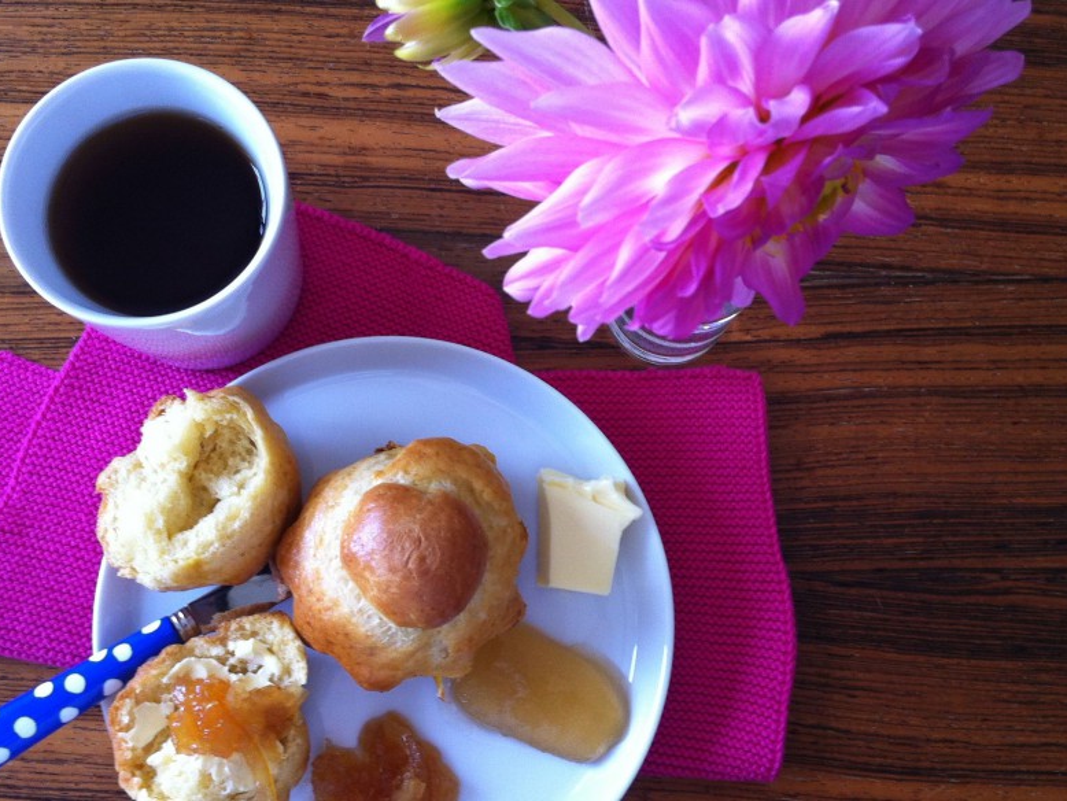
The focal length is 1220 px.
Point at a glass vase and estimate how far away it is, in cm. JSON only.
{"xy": [667, 344], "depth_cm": 43.1}
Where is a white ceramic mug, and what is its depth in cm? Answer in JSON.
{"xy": [111, 104], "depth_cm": 36.6}
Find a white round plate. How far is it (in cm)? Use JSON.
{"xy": [523, 443], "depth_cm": 42.6}
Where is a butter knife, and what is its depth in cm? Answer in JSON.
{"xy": [95, 680], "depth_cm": 38.3}
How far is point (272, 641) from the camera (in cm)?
39.1
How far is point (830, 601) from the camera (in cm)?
44.6
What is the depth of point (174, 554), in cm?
37.4
